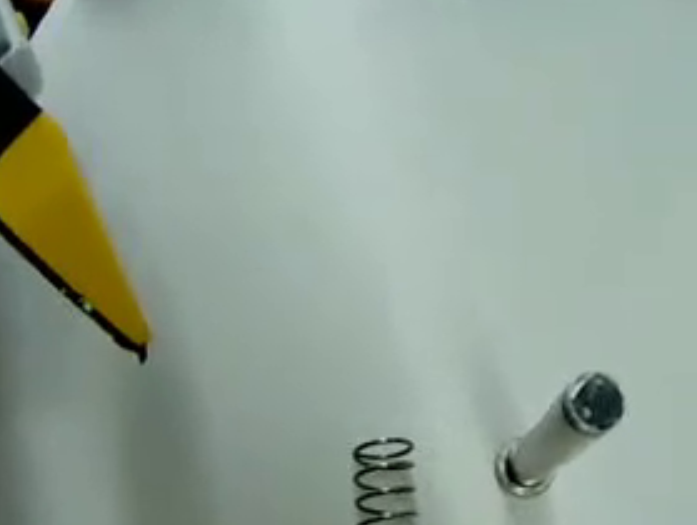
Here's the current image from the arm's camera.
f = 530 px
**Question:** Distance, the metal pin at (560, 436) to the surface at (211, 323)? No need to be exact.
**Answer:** Close to 11 cm.

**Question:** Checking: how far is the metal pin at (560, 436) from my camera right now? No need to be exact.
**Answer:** Around 9 cm.

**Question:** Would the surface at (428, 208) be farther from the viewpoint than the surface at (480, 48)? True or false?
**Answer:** False

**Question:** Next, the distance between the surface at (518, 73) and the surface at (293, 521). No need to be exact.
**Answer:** Straight line: 21 cm.

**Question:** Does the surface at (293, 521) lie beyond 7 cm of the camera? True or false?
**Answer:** True

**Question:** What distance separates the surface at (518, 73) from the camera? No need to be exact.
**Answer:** Roughly 23 cm from the viewpoint.

